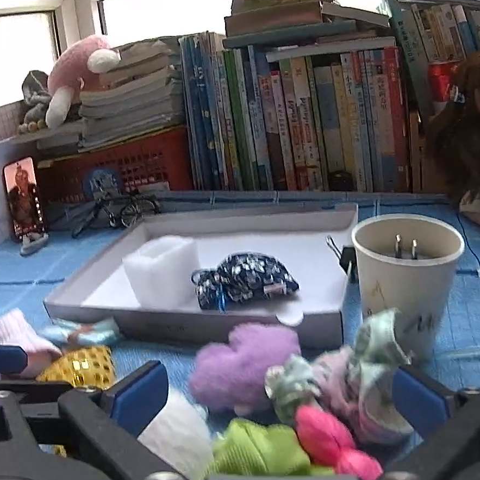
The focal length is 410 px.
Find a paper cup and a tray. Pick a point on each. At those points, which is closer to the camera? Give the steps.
Paper cup: pixel (417, 287), depth ≈ 24.2 cm
Tray: pixel (290, 233), depth ≈ 50.5 cm
Comparison: 24.2 < 50.5
Closer to the camera: paper cup
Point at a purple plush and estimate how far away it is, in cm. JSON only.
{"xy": [226, 378], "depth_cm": 25.1}
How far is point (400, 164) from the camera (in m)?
0.610
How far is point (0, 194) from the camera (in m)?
0.672
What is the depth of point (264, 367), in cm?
24.8
